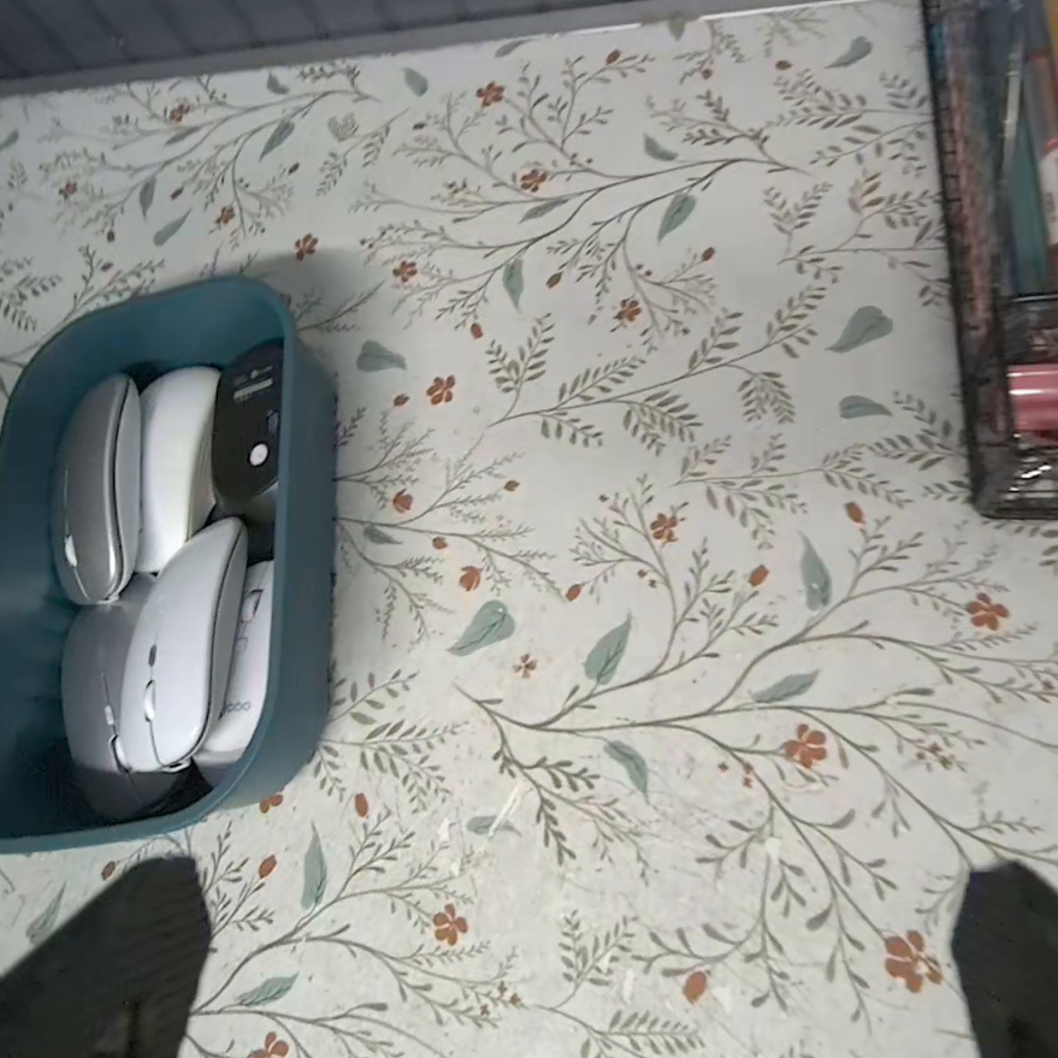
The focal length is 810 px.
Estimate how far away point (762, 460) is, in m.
0.382
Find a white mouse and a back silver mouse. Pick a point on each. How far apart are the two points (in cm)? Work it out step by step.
White mouse: pixel (184, 634), depth ≈ 35.7 cm
Back silver mouse: pixel (96, 479), depth ≈ 40.1 cm
Offset across the image ≈ 9.0 cm
Depth offset = 40.1 − 35.7 = 4.4 cm
Total distance = √(offset across the image² + depth offset²) = √(9.0² + 4.4²) = 10.0 cm
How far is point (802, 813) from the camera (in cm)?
32.4
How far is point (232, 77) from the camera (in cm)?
57.0
